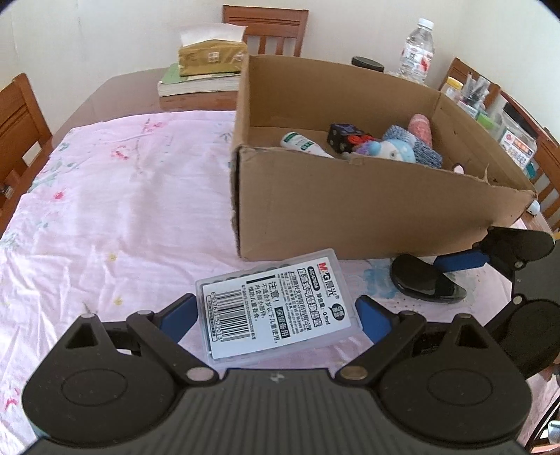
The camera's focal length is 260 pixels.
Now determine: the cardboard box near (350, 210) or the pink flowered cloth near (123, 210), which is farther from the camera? The pink flowered cloth
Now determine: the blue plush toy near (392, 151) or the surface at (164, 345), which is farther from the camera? The blue plush toy near (392, 151)
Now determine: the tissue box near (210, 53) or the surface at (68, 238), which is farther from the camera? The tissue box near (210, 53)
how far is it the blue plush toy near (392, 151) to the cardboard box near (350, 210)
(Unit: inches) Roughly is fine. 5 in
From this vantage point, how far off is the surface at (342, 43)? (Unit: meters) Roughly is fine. 1.01 m
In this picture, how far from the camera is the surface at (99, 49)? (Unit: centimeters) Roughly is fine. 82 cm
